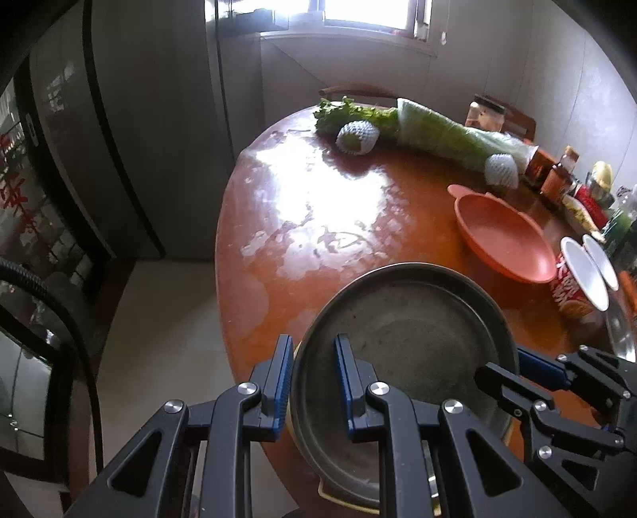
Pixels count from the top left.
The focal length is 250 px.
1. How far into the scene is the shallow steel plate at (402, 351), counting from the camera? Use cm. Not visible? Then just say 'n/a'.
13.2 centimetres.
2. Find the depth of the spot at pixel (195, 201). Use cm.
83.4 centimetres.
3. Compute the depth of the spot at pixel (434, 301) in camera coordinates. Use cm.
13.7 centimetres.
4. At which pixel can you see a wrapped cabbage, and how far away, in cm? Not visible? Then just say 'n/a'.
(450, 132), 29.7 centimetres
5. is there a pink plate here
Yes.
